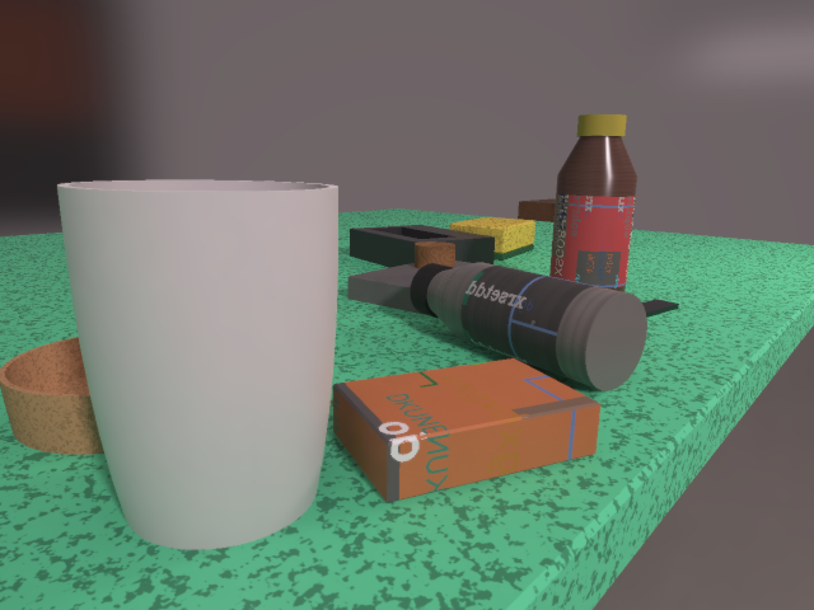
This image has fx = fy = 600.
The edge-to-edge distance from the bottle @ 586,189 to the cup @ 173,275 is 25 cm.
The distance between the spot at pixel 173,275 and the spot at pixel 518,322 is 17 cm.
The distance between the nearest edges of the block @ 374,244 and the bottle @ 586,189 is 11 cm.
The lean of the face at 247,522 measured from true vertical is 10°.
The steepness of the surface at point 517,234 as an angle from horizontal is 90°.
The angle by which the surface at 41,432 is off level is 84°.
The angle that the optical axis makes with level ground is 14°.
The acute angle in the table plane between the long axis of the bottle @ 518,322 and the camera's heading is 37°.
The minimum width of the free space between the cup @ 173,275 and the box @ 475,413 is 1 cm.
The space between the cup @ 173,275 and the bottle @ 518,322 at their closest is 11 cm.
